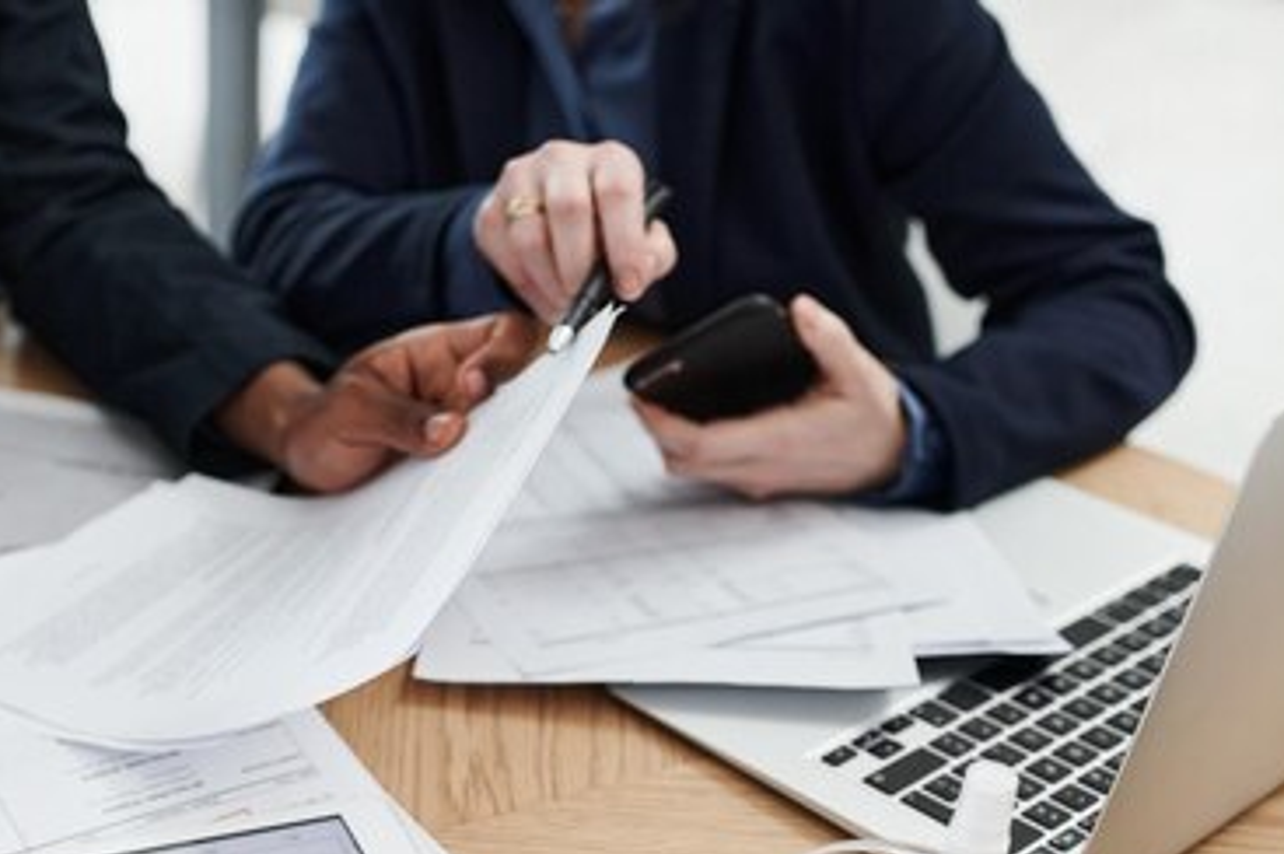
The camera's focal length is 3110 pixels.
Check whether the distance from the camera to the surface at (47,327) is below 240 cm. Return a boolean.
True
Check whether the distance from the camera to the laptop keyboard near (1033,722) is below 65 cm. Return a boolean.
False
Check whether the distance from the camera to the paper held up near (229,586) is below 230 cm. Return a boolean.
True
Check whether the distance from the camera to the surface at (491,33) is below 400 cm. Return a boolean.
True
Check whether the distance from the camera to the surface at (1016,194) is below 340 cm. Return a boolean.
True
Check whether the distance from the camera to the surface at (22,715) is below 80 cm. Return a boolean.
False
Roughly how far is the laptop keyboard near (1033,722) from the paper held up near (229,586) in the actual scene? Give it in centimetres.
32 cm.
